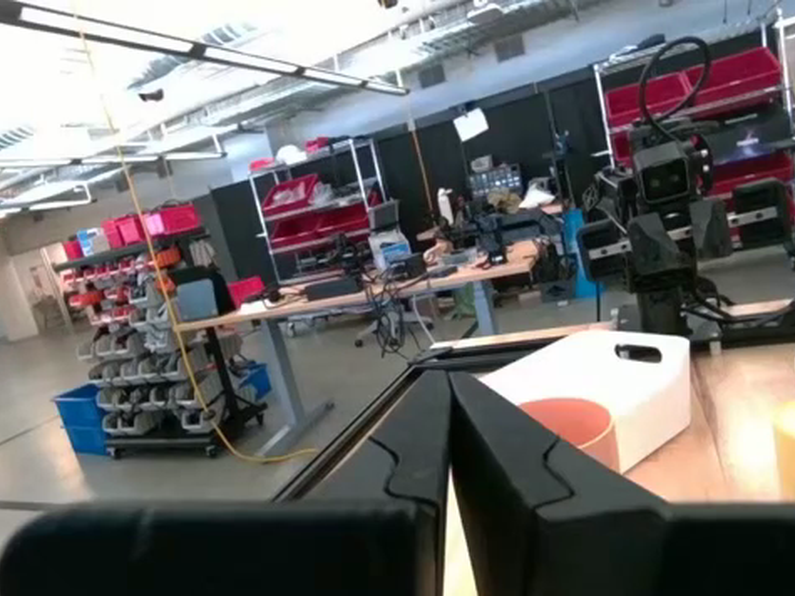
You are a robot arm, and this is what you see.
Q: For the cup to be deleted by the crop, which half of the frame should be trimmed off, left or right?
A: right
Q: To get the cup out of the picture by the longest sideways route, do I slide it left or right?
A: left
